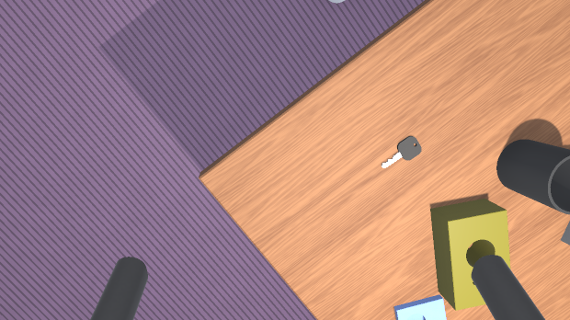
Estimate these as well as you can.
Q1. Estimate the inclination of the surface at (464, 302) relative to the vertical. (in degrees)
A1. 90

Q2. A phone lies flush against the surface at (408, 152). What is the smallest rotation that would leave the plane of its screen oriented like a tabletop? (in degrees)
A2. 0

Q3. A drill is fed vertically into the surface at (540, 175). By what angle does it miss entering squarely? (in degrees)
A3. 90

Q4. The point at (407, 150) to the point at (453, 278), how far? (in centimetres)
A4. 15.4

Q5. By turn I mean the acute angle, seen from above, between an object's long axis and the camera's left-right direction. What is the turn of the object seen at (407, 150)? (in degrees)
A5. 33

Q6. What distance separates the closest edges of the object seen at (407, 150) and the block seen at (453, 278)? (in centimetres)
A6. 6.9

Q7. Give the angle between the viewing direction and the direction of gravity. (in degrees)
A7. 15

